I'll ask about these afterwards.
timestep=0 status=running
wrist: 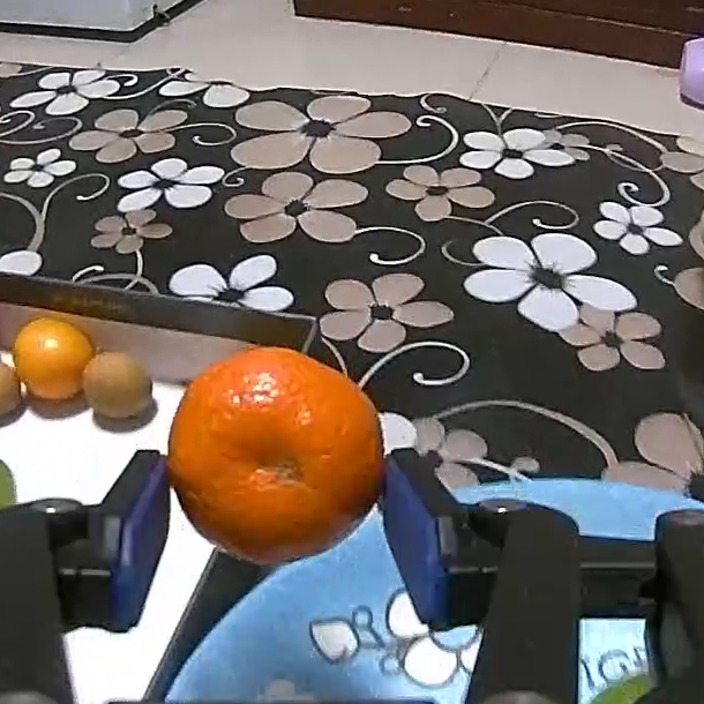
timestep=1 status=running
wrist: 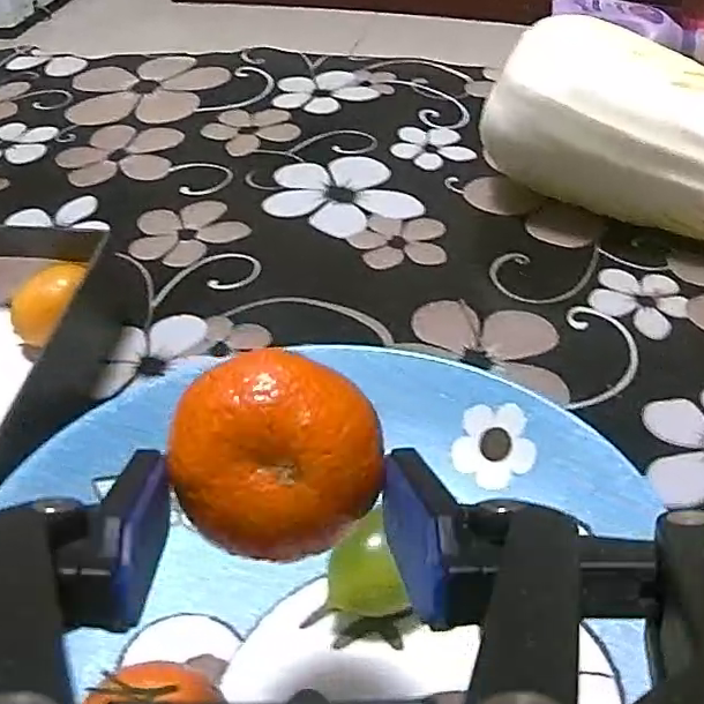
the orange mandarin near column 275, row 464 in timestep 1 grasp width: 3.6 cm
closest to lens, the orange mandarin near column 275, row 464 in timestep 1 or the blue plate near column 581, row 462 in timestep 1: The orange mandarin
